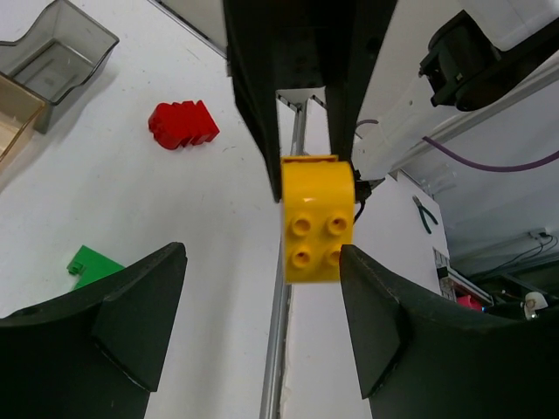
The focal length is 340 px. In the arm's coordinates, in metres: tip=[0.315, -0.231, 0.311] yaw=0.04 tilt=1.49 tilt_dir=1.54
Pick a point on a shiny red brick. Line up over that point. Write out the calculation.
Shiny red brick: at (182, 125)
Spot straight below the gripper: (86, 354)
Gap right in the picture ≈ 0.036 m
Gap up in the picture ≈ 0.325 m
Picture right, in the arm's axes = (cos(yaw), sin(yaw)) = (cos(0.04), sin(0.04)) = (0.999, 0.040)
Picture up, in the arm's axes = (-sin(yaw), cos(yaw)) = (-0.040, 0.999)
Move = gap right * picture right + gap up * picture up = 0.036 * (0.999, 0.040) + 0.325 * (-0.040, 0.999) = (0.023, 0.326) m
Target = tip + move = (0.315, -0.231) + (0.023, 0.326) = (0.338, 0.095) m
Length of the move = sqrt(0.023^2 + 0.326^2) = 0.327 m
Lined up before the move (within 0.02 m)? 0.327 >= 0.02, so no
